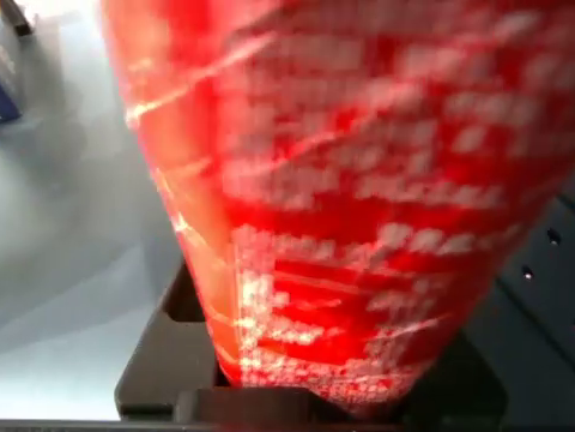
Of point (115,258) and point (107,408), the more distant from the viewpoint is point (115,258).
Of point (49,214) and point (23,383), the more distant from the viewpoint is point (49,214).
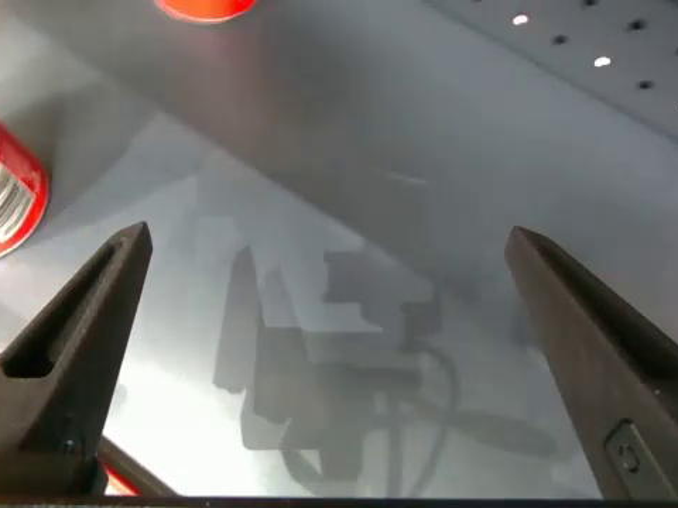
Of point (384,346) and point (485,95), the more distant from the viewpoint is point (485,95).
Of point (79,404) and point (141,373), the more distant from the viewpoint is point (141,373).
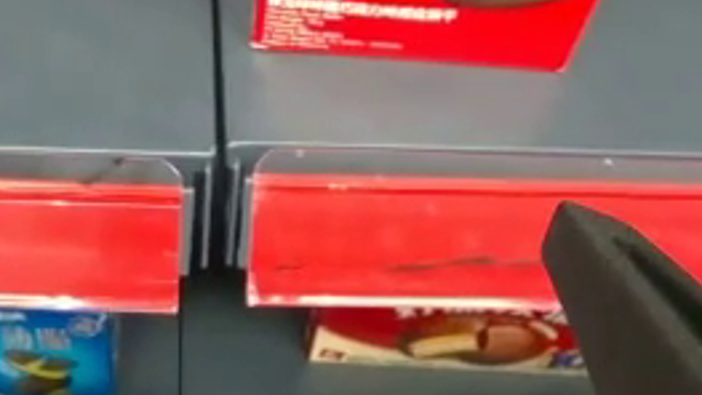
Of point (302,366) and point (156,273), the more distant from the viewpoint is point (302,366).
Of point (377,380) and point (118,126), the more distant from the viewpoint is point (377,380).
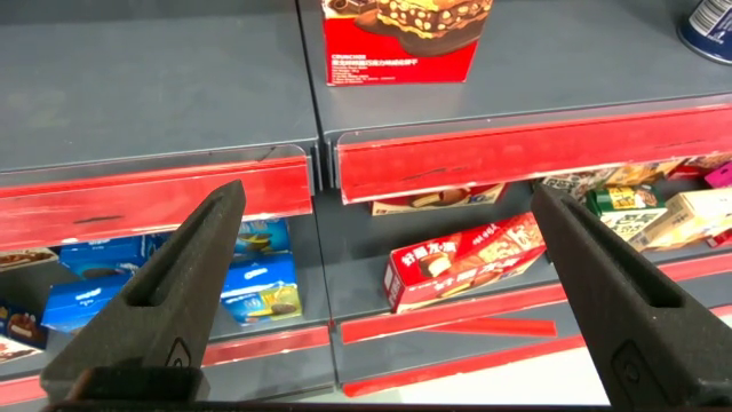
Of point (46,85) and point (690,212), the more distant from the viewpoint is point (690,212).
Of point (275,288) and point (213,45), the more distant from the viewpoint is point (275,288).
